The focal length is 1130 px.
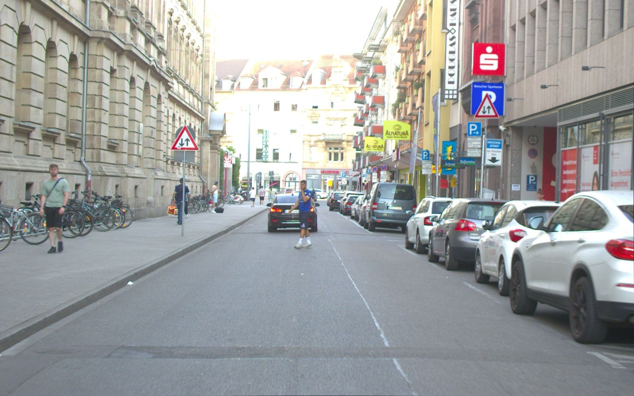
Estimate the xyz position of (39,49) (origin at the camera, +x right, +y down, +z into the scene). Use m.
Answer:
(-7.74, -4.06, 31.83)

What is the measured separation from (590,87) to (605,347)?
67.0 feet

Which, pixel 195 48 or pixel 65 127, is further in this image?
pixel 195 48

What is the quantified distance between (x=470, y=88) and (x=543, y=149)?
24.4 feet

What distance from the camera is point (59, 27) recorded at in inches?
1337

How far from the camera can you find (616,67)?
28.5 metres

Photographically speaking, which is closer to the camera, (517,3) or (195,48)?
(517,3)

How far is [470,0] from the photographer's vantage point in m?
54.5

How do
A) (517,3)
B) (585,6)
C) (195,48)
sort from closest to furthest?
(585,6) < (517,3) < (195,48)

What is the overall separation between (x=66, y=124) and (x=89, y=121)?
366 cm

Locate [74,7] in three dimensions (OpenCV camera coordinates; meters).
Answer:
(-7.75, -5.98, 36.41)

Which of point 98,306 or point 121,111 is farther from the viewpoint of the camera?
point 121,111

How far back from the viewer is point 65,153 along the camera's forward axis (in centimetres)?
3545

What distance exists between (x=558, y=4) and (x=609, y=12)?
525 cm

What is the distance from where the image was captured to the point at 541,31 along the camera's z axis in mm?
38590

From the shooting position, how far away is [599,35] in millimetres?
30136

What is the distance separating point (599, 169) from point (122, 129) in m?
19.4

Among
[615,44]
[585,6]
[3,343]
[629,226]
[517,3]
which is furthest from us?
[517,3]

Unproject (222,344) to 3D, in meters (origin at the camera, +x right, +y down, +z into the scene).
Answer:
(-0.94, 1.52, 11.52)

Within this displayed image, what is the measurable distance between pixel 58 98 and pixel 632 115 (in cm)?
1764

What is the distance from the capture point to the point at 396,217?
147 ft

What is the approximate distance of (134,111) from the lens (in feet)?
142

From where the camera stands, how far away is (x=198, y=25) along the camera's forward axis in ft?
250
